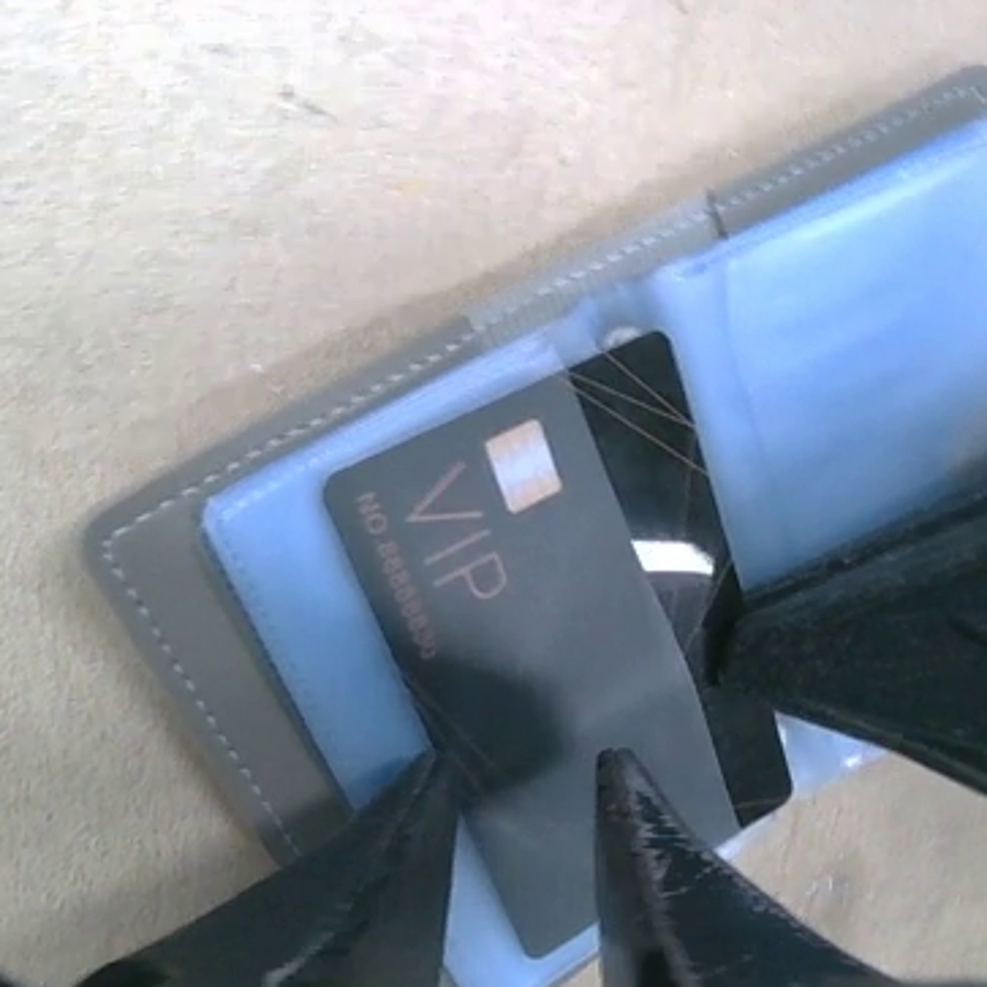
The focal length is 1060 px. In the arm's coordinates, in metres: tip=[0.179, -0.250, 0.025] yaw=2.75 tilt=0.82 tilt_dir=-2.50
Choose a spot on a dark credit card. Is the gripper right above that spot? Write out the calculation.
Dark credit card: at (485, 531)
Where the gripper would land: (503, 763)
Gap right in the picture ≈ -0.004 m
Gap up in the picture ≈ 0.034 m
Picture right, in the arm's axes = (cos(yaw), sin(yaw)) = (cos(2.75), sin(2.75)) = (-0.924, 0.382)
Picture up, in the arm's axes = (-sin(yaw), cos(yaw)) = (-0.382, -0.924)
Move = gap right · picture right + gap up · picture up = -0.004 · (-0.924, 0.382) + 0.034 · (-0.382, -0.924) = (-0.009, -0.033) m
Goal = tip + move = (0.179, -0.250) + (-0.009, -0.033) = (0.170, -0.283) m
Length of the move = √((-0.009)² + (-0.033)²) = 0.034 m
Lined up (within 0.02 m)? 0.034 ≥ 0.02, so no
